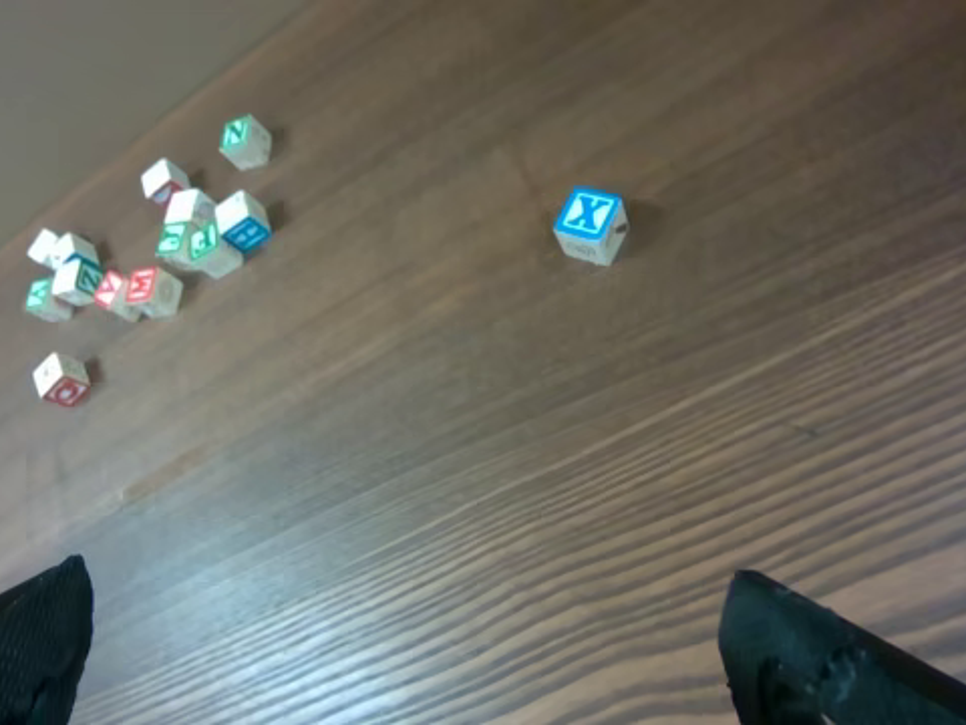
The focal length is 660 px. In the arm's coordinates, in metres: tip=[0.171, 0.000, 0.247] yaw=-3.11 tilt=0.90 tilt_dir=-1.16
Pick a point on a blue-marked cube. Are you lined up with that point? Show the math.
Blue-marked cube: pixel (594, 214)
Going straight down, the gripper lands at: (635, 620)
Gap right in the picture ≈ 0.006 m, after correcting for the viewing angle (in raw pixels, the point is left of the landing spot)
Gap up in the picture ≈ 0.212 m
Picture right, in the arm's axes = (cos(yaw), sin(yaw)) = (cos(-3.11), sin(-3.11)) = (-1.000, -0.032)
Picture up, in the arm's axes = (-sin(yaw), cos(yaw)) = (0.032, -1.000)
Move = gap right × picture right + gap up × picture up = 0.006 × (-1.000, -0.032) + 0.212 × (0.032, -1.000) = (0.001, -0.212) m
Goal = tip + move = (0.171, 0.000) + (0.001, -0.212) = (0.172, -0.212) m
Length of the move = √(0.001² + (-0.212)²) = 0.212 m
Lined up (within 0.02 m)? 0.212 ≥ 0.02, so no
